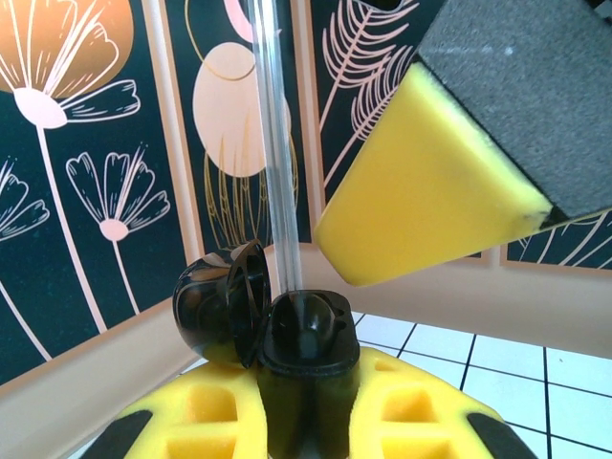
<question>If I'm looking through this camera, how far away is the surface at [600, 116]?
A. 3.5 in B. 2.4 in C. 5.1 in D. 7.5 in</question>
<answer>B.</answer>
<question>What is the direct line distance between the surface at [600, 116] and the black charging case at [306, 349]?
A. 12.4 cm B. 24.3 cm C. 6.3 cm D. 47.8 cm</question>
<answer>C.</answer>
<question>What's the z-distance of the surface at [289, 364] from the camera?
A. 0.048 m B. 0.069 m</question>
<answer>B.</answer>
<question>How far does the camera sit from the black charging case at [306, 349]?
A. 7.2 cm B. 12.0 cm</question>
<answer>A.</answer>
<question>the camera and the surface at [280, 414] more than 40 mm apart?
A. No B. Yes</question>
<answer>B.</answer>
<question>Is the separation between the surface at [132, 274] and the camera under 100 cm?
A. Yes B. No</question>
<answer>A.</answer>
